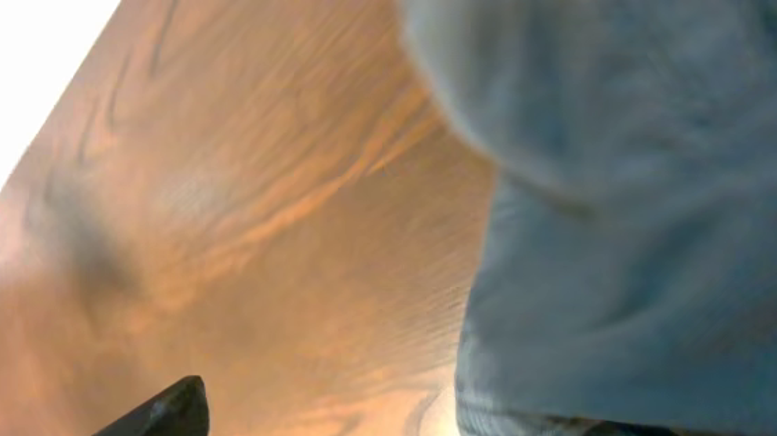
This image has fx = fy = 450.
the grey cloth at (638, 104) L/R of the fingertips: right
axial distance tip to the grey cloth (cm): 20.7
hand-cam up/down offset from the gripper axis to the grey cloth (cm): 3.8 up
